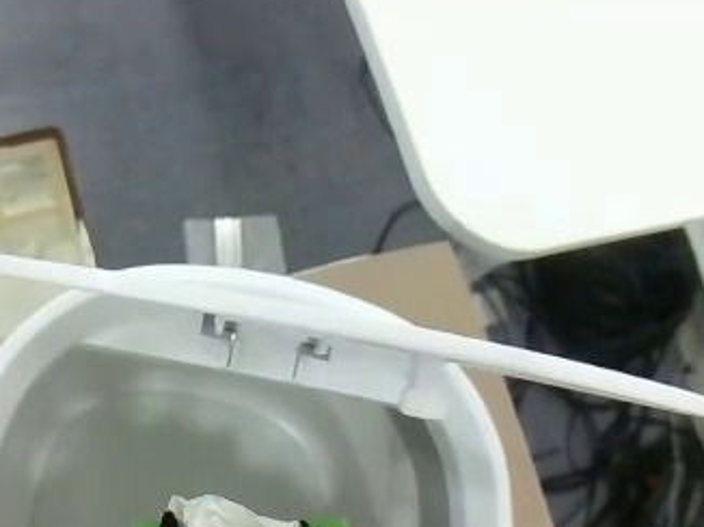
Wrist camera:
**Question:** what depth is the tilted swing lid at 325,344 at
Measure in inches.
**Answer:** 7.2

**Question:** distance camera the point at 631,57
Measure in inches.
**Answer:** 17.3

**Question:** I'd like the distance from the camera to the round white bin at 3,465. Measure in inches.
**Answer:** 6.4

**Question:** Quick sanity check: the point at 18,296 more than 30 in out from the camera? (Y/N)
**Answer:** Y.

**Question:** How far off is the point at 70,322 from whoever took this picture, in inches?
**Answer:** 6.5

